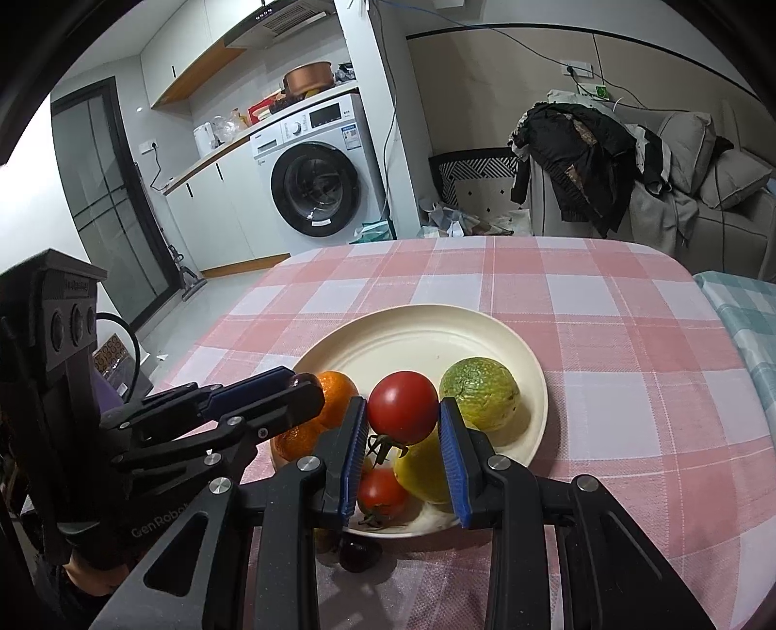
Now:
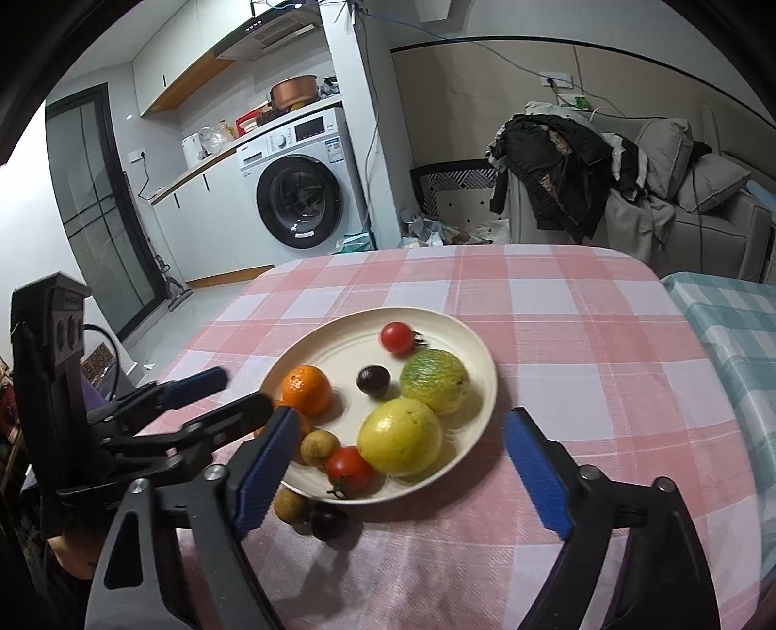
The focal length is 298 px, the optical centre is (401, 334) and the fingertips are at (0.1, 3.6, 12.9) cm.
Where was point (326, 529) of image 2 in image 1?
[357, 561]
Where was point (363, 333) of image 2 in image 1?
[393, 332]
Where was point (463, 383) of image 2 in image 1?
[514, 398]
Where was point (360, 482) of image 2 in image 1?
[395, 510]
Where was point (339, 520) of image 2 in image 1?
[372, 552]
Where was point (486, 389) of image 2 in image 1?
[534, 401]
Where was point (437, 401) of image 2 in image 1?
[484, 419]
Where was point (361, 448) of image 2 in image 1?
[398, 473]
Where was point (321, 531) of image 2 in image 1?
[351, 563]
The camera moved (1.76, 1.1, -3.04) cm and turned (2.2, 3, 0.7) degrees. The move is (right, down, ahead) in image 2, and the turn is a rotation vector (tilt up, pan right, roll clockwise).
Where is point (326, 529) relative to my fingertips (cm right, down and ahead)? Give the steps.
Match in image 1: (357, 561)
Lens distortion: too large to triangulate
Depth by eye ≈ 15.8 cm
Right of the camera ≈ -4.9 cm
Down from the camera ≈ 12.6 cm
Offset = (right, down, depth) - fingertips = (-4.9, 12.6, 15.8) - (0.1, 3.6, 12.9) = (-5.0, 9.0, 2.9) cm
Is that point where the fingertips would close? no
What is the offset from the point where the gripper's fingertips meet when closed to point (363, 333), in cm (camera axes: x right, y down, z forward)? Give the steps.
Match in image 1: (393, 332)
Lens distortion: small
With the camera's turn undone = (393, 332) rotated by (-2.2, -3, -0.7) degrees = (377, 344)
Shift in x = 377 - 363 = 14 px
Pixels from centre = 377 - 401 = -24 px
Depth = (focal length · move right - pixels from centre · move ahead) / shift = (298 · 1.76 - (-24) · (-3.04)) / 14 = (524.48 - 72.96) / 14 = 451.52 / 14 = 32.3 cm
Right of the camera = (x - centre x) · depth / focal length = (363 - 401) · 32.3 / 298 = -4.1 cm
Down from the camera = (y - centre y) · depth / focal length = (333 - 334) · 32.3 / 298 = -0.1 cm
Offset = (right, down, depth) - fingertips = (-4.1, -0.1, 32.3) - (0.1, 3.6, 12.9) = (-4.2, -3.7, 19.4) cm
Is that point where the fingertips would close? no
